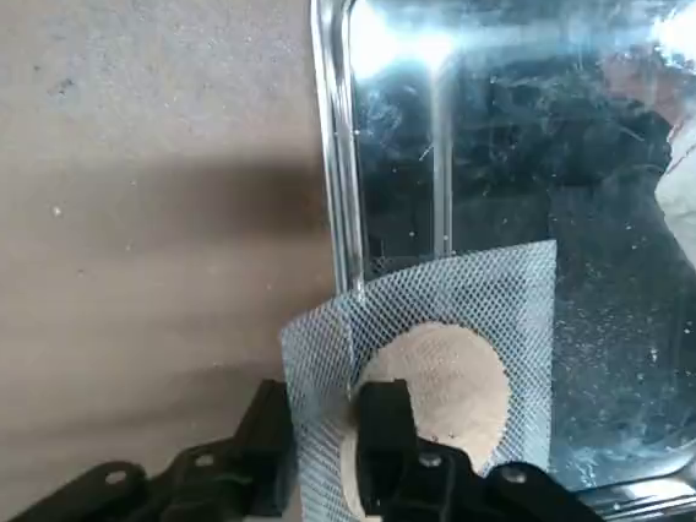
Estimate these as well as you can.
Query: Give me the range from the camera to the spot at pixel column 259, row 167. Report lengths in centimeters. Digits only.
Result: 16.3
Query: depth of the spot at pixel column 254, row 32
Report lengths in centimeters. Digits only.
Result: 15.2
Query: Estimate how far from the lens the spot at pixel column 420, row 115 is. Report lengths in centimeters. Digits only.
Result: 16.5
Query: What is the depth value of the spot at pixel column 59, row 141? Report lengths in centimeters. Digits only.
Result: 15.3
